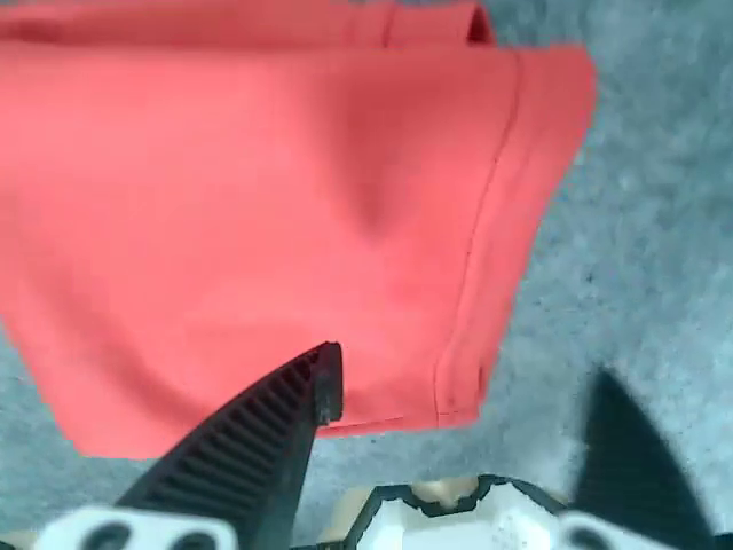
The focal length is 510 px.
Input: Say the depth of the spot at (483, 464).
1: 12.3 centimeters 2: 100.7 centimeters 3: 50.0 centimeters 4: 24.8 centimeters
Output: 4
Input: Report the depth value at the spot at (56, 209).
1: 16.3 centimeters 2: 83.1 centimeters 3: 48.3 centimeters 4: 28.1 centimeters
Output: 1
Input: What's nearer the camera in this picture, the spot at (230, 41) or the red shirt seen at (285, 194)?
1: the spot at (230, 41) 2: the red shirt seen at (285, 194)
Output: 1
